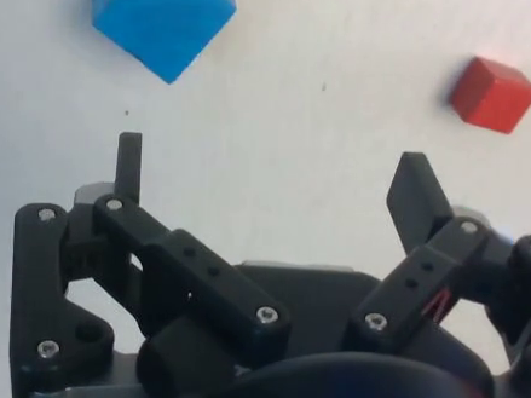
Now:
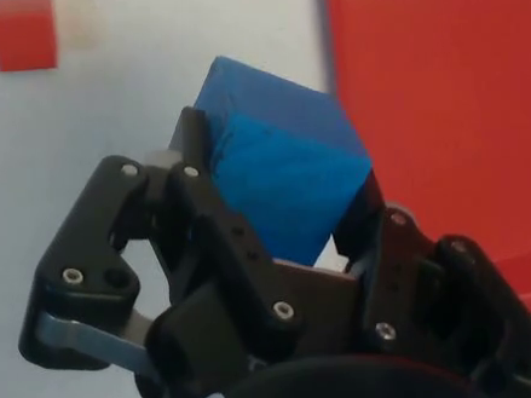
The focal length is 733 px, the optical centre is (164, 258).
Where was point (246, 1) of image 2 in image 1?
out of view
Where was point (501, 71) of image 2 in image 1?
out of view
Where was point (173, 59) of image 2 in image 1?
out of view
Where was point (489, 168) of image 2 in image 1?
out of view
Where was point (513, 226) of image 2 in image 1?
out of view
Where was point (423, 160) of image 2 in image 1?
out of view
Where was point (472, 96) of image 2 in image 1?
out of view
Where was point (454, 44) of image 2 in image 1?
out of view
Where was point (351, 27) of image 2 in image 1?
out of view
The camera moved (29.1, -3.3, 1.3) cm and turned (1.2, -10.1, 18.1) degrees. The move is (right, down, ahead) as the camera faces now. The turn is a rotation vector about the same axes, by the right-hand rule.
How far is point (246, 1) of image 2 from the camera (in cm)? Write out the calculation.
Match in image 1: out of view, so can't triangulate
Estimated depth: about 38.9 cm
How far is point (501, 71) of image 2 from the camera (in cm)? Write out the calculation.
Match in image 1: out of view, so can't triangulate
Estimated depth: about 42.7 cm
